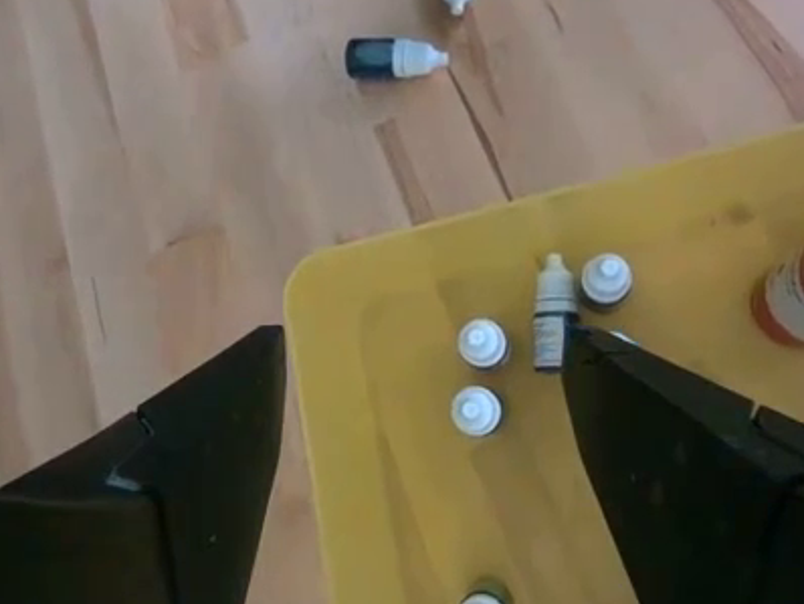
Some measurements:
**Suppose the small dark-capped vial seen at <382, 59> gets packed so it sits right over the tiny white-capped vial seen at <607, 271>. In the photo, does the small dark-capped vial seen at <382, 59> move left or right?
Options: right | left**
right

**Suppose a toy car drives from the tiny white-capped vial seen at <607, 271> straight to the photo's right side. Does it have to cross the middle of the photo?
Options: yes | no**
no

